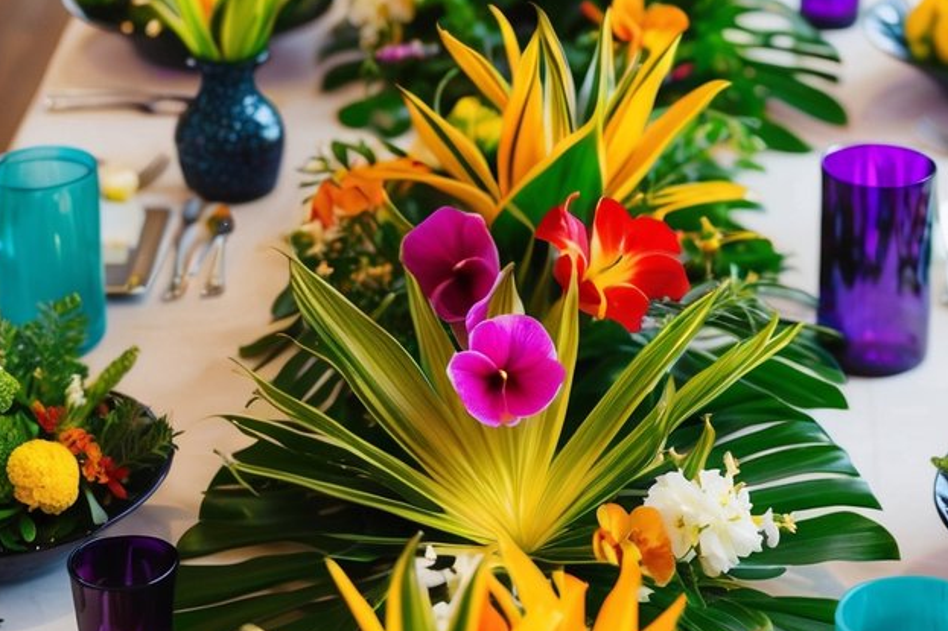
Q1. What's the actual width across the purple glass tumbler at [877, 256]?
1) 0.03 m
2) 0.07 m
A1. 2

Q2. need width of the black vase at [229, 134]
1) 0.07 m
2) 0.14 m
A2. 1

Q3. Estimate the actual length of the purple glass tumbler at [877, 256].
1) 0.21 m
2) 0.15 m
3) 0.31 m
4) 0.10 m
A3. 2

